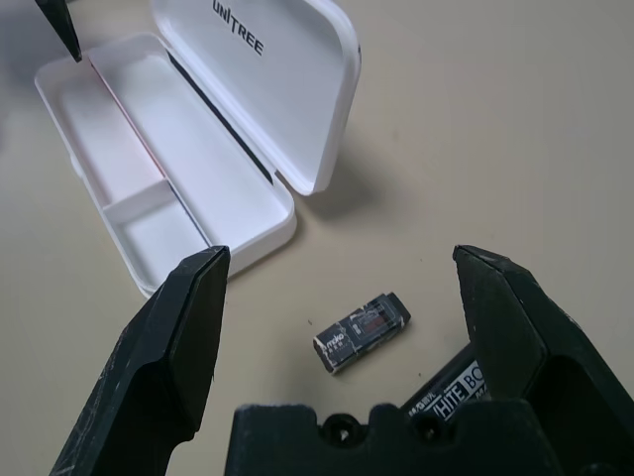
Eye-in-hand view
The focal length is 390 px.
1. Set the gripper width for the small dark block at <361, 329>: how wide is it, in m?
About 0.016 metres.
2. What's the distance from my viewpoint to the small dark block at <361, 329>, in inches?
About 6.6 inches.
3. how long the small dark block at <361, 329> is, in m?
About 0.043 metres.
